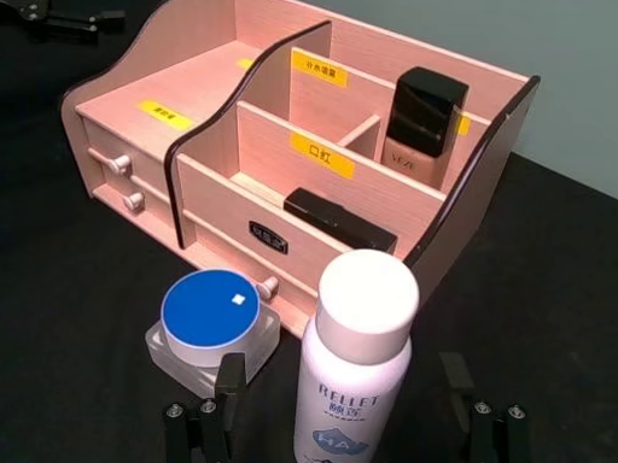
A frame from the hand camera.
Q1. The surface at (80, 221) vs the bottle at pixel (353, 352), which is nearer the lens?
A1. The bottle at pixel (353, 352)

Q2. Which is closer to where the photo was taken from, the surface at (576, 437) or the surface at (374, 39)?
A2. The surface at (576, 437)

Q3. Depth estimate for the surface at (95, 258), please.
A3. 35.2 cm

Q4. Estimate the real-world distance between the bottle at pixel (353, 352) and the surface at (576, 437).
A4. 19.5 cm

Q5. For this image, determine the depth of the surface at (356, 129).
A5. 31.8 cm

